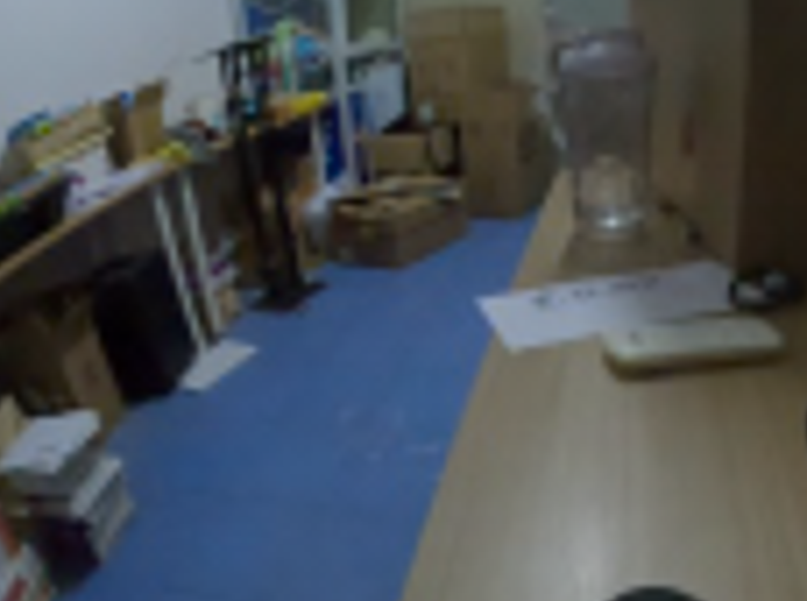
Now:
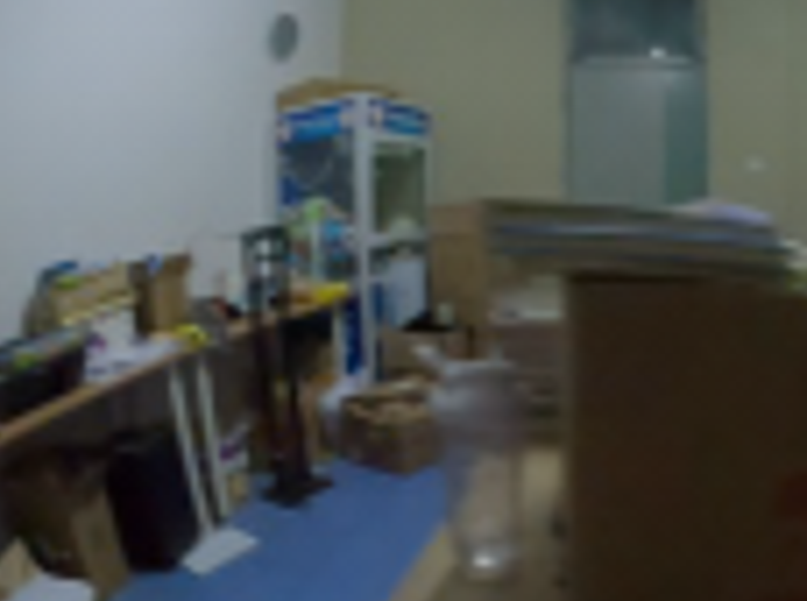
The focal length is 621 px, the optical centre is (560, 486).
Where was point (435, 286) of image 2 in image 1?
[414, 89]
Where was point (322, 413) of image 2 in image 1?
[307, 220]
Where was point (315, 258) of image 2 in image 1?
[288, 74]
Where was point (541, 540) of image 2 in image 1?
[655, 215]
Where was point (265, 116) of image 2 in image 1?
out of view
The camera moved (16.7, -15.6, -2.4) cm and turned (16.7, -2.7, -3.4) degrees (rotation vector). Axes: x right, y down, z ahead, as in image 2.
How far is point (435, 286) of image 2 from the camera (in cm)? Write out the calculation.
Match in image 1: (414, 89)
Lens distortion: too large to triangulate
Estimated depth ≈ 330.9 cm
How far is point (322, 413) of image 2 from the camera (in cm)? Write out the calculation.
Match in image 1: (307, 220)
Lens distortion: too large to triangulate
Estimated depth ≈ 288.3 cm
